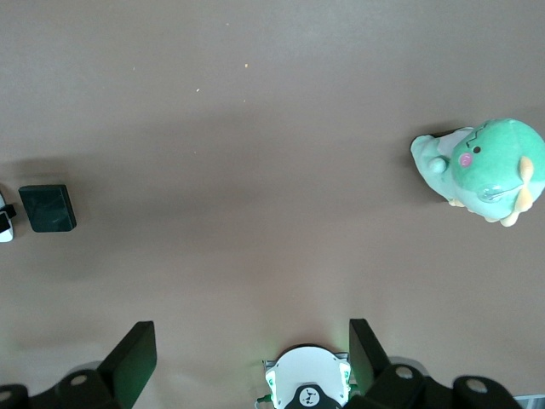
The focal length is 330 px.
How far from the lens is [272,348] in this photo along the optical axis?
71.3 cm

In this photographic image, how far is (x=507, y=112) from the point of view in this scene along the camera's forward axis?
0.515 metres

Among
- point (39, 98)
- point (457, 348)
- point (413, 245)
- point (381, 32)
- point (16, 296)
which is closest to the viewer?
point (381, 32)

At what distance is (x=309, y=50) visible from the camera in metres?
0.480

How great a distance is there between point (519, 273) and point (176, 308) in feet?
2.235

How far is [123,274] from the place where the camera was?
63.6cm

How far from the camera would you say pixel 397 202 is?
1.892ft

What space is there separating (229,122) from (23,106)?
32.2cm

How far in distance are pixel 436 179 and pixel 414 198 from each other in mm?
93

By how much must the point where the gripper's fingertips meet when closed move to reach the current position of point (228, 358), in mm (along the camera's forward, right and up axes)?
(560, -91, -276)

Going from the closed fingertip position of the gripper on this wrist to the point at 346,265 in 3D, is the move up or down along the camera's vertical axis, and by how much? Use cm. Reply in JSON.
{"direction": "down", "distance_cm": 5.4}

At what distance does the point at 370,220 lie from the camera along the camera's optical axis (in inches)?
23.24

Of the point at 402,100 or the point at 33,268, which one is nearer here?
the point at 402,100

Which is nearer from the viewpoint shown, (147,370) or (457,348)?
(147,370)

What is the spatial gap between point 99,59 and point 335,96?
14.10 inches

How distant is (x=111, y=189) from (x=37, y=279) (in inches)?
10.25

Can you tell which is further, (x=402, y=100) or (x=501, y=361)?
(x=501, y=361)

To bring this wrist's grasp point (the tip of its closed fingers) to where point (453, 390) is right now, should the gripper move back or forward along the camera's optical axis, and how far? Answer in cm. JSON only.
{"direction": "back", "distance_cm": 6.5}

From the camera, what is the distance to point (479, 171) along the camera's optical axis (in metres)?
0.388

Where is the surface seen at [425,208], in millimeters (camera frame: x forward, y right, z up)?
(581, 267, -4)

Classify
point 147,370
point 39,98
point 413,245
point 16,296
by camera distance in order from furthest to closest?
1. point 16,296
2. point 413,245
3. point 39,98
4. point 147,370

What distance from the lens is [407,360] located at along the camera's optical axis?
72.9 centimetres

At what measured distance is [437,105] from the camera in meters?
0.511

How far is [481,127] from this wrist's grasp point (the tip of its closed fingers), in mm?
387

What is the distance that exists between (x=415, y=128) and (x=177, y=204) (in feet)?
1.370

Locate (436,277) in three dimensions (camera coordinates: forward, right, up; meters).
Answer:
(0.641, 0.316, -0.140)

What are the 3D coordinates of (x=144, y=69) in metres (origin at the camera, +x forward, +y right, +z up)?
(0.489, -0.195, 0.204)
